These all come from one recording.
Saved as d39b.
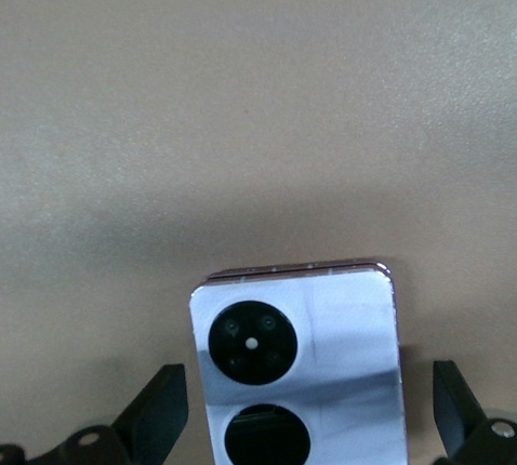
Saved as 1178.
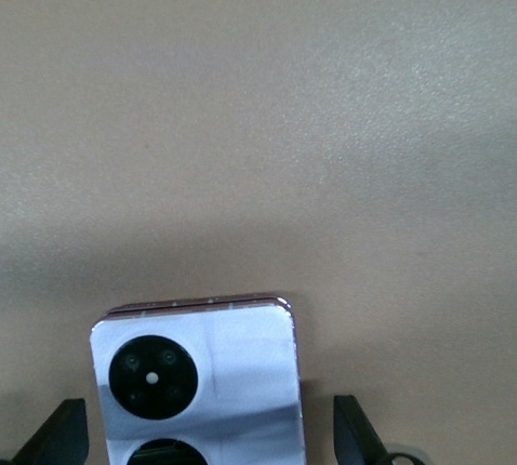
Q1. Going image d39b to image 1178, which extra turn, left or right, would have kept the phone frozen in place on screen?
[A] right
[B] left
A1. [B] left

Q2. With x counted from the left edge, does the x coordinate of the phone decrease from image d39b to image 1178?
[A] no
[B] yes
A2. [B] yes

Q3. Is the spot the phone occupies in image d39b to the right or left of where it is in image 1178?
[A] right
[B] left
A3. [A] right

